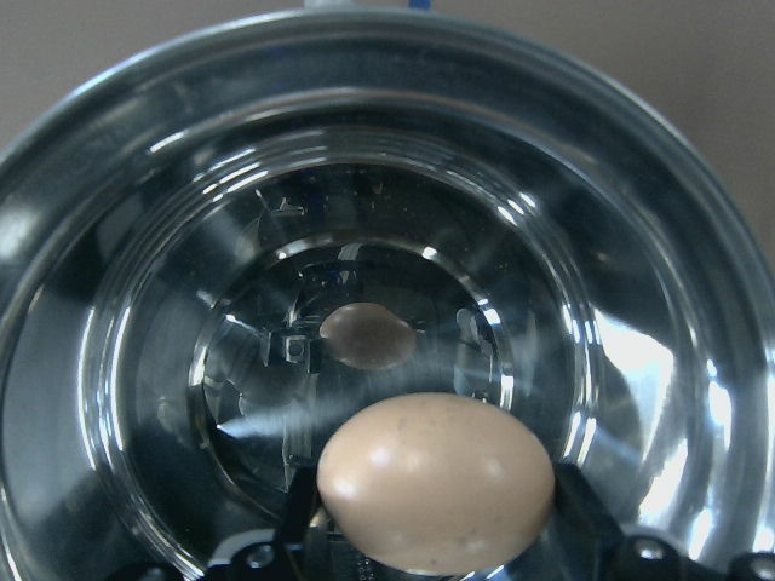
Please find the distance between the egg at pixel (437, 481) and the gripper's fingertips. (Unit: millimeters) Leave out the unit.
34
